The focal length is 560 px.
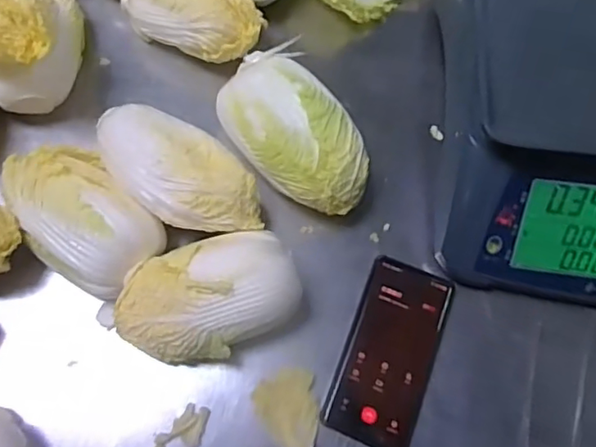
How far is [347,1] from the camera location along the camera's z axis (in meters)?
0.637

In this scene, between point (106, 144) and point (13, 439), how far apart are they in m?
0.274

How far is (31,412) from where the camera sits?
0.563 meters

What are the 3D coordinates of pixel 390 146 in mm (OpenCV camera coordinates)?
(95, -85, 618)

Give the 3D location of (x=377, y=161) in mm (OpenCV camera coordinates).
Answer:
(81, -67, 612)

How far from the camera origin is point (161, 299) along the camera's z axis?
0.476 m

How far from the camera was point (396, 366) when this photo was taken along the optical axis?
0.545 metres

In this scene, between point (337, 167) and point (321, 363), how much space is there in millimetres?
183

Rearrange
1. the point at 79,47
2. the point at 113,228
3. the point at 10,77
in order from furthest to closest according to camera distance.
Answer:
the point at 79,47 > the point at 10,77 > the point at 113,228

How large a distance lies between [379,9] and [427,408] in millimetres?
438

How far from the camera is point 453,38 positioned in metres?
0.604

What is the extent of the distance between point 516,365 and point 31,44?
1.779ft

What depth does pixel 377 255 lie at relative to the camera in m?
0.585

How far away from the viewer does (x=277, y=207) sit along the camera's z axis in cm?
59.6

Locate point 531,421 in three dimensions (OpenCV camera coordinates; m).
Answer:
(0.203, 0.174, 0.553)

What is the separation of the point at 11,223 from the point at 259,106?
26.1 cm

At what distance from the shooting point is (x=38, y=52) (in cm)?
48.6

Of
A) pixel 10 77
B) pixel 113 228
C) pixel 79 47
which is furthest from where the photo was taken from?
pixel 79 47

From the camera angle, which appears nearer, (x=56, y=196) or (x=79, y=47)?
(x=56, y=196)

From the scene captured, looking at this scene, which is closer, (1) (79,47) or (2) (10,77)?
(2) (10,77)

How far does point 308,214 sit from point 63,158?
0.255 meters

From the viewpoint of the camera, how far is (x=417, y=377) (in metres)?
0.549
